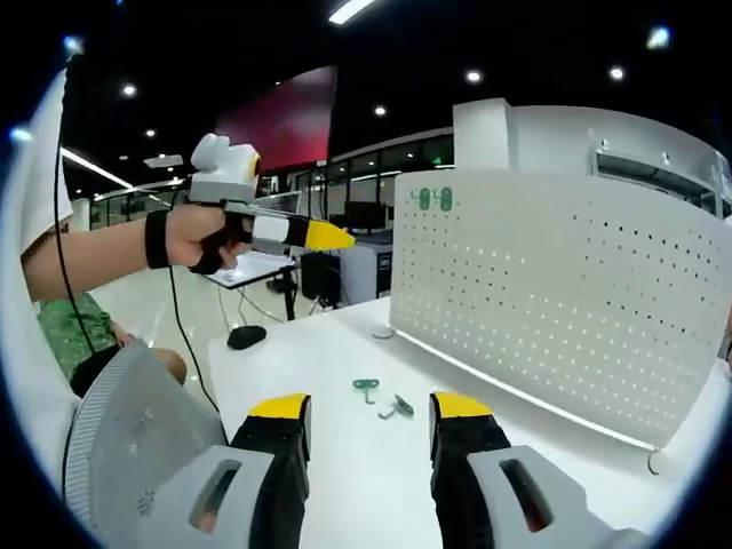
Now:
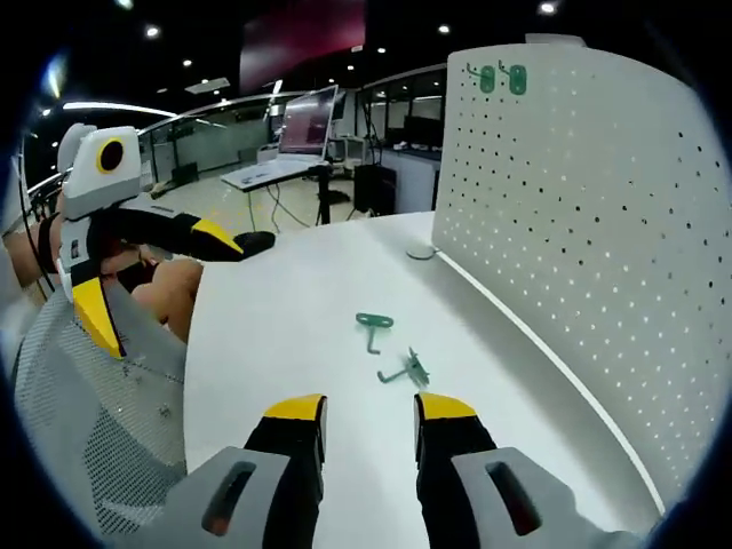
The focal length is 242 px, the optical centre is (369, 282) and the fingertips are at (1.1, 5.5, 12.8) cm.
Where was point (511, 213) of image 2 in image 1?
[454, 296]
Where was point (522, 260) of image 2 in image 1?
[469, 329]
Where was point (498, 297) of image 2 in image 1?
[454, 358]
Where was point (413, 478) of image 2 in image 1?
[427, 479]
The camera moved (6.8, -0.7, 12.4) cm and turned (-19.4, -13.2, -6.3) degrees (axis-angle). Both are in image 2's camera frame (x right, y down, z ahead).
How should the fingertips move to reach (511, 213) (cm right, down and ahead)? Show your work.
Same point in image 1: (454, 296)
Lens distortion: too large to triangulate
Depth by eye ≈ 26.0 cm
Right of the camera ≈ 18.0 cm
Down from the camera ≈ -8.8 cm
Offset = (right, down, depth) − fingertips = (18.0, -8.8, 26.0) − (1.1, 5.5, 12.8) = (16.9, -14.3, 13.2) cm
Between the fingers? no
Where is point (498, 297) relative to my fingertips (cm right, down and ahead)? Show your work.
Same point in image 1: (454, 358)
Lens distortion: too large to triangulate
Depth by eye ≈ 31.7 cm
Right of the camera ≈ 18.7 cm
Down from the camera ≈ 2.2 cm
Offset = (right, down, depth) − fingertips = (18.7, 2.2, 31.7) − (1.1, 5.5, 12.8) = (17.6, -3.3, 18.9) cm
Between the fingers? no
